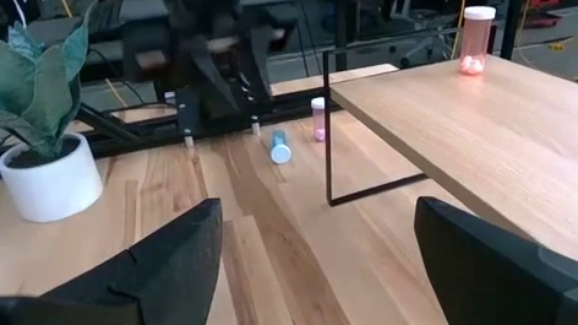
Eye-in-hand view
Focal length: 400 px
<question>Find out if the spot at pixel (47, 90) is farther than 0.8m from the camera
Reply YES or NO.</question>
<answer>NO</answer>
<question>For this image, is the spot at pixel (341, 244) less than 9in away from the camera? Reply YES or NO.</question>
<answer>NO</answer>
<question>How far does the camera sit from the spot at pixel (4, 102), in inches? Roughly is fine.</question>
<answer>16in or so.</answer>
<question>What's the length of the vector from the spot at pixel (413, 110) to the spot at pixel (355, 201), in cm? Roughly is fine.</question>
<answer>Somewhere around 17cm.</answer>
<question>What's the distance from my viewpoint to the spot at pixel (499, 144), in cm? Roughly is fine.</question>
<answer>Close to 27cm.</answer>
